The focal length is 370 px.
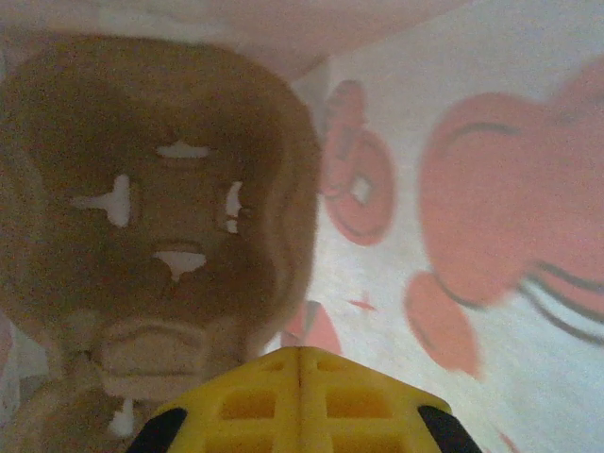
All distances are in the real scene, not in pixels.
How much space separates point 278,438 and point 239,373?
23 millimetres

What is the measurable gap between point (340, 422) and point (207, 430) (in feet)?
0.07

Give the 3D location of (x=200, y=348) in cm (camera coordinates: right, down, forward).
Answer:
(-3.1, 3.9, 12.0)

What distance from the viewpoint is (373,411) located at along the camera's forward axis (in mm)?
70

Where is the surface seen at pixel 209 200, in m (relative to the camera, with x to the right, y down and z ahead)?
(-0.034, -0.011, 0.147)

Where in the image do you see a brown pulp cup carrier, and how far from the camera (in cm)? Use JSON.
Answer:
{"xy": [160, 190], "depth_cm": 14.7}

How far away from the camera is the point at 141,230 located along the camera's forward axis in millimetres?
147

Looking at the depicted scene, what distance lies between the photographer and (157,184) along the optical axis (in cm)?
14.6

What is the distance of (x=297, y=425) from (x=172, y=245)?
0.344 ft

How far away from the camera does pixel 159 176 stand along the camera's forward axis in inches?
5.75

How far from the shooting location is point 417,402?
0.06 meters

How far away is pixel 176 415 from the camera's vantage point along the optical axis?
61 millimetres

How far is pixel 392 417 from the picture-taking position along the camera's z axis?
6.1 centimetres

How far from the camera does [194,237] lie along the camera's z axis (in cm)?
14.8
